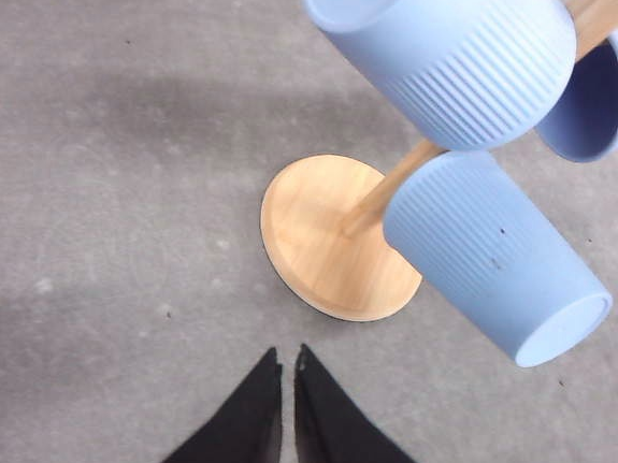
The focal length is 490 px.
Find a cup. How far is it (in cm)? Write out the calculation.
Location: (461, 221)
Endpoints: (415, 171), (570, 347)
Size in the image = sqrt((570 - 415)^2 + (347 - 171)^2) = 235 px
Real size: about 12.4 cm
Depth = focal length * real size / size in the image = 490 * 12.4 / 235 = 25.9 cm
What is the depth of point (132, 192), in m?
0.369
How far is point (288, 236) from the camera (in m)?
0.388
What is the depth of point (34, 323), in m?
0.306
